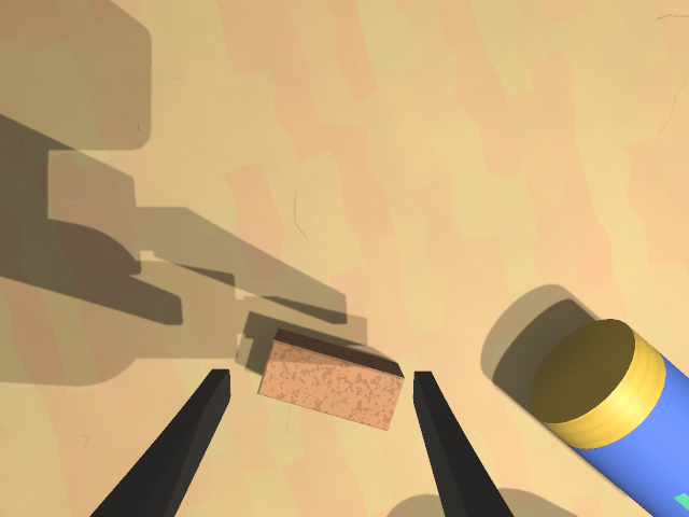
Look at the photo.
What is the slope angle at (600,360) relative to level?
about 90°

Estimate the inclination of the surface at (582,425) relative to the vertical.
about 50°

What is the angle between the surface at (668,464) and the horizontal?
about 16°

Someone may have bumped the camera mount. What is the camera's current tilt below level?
about 85°

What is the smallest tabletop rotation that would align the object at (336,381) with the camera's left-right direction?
about 17°

